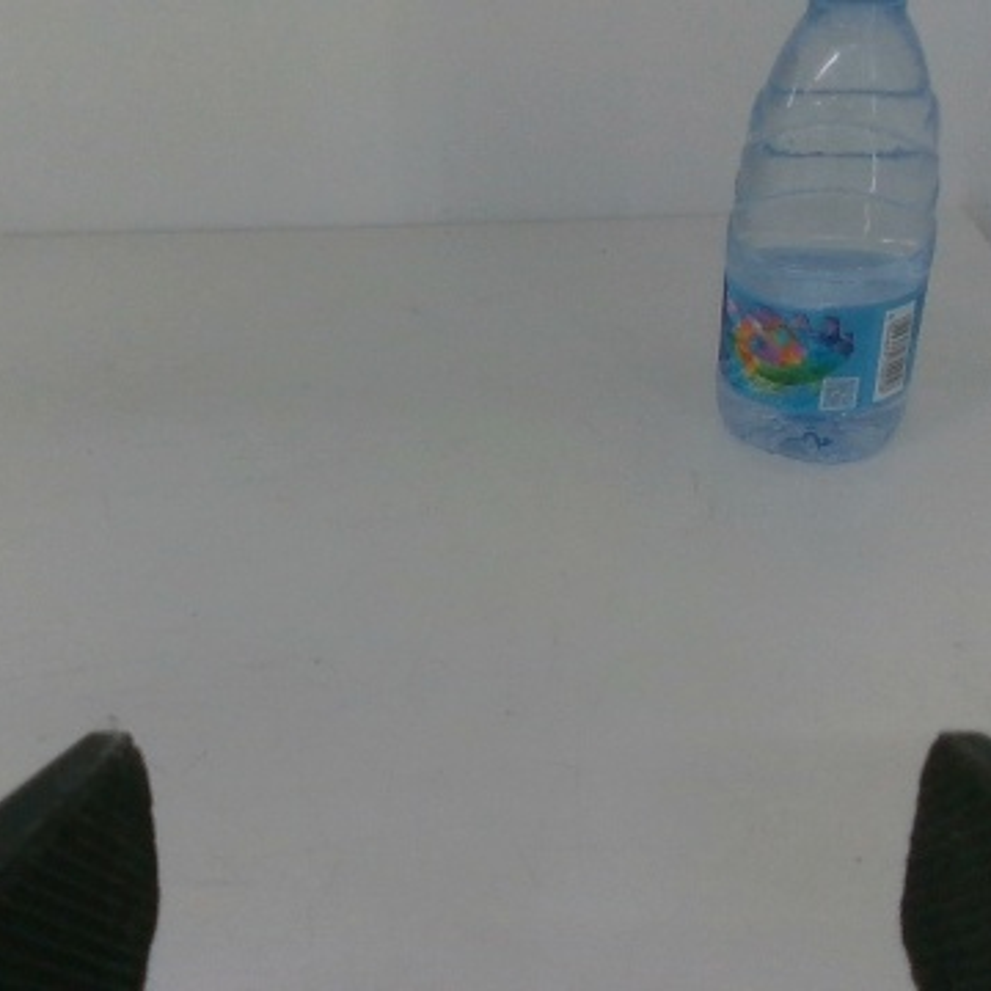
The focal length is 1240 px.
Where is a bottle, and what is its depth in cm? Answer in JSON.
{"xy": [835, 188], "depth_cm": 38.5}
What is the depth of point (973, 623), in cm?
36.8
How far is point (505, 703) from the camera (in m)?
0.35
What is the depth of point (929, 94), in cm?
38.0
